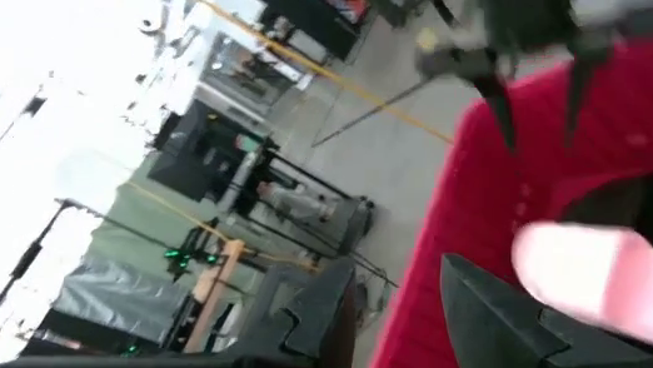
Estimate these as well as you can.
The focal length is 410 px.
Give the depth of the point at x=123, y=248 relative to the camera. (in millimetres) Roughly 3639 mm.
Need the farther of the point at x=598, y=63 and the point at x=388, y=49 from the camera. The point at x=388, y=49.
In this image, is the point at x=563, y=154 over 200 mm away from the camera? Yes.
Compared with the point at x=412, y=291, is the point at x=89, y=158 closer to the camera? No.
Given 600 mm, is the point at x=558, y=294 nearer the camera than that? Yes.
How far does the point at x=598, y=63 sit from the point at x=558, y=294, in millimetres? Roughly 251 mm.
